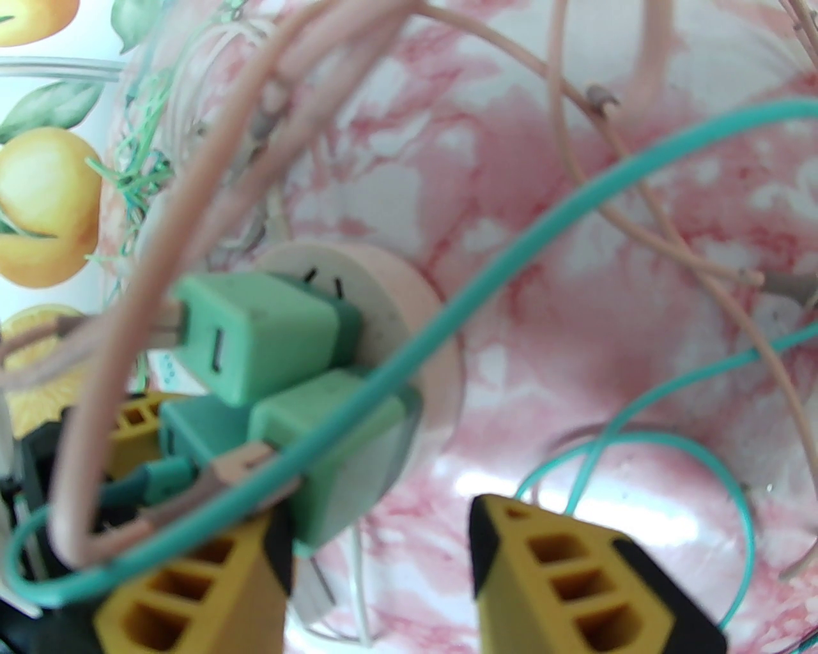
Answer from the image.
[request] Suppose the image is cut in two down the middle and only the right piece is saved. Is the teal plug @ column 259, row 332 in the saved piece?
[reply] no
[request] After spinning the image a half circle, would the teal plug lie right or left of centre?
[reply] right
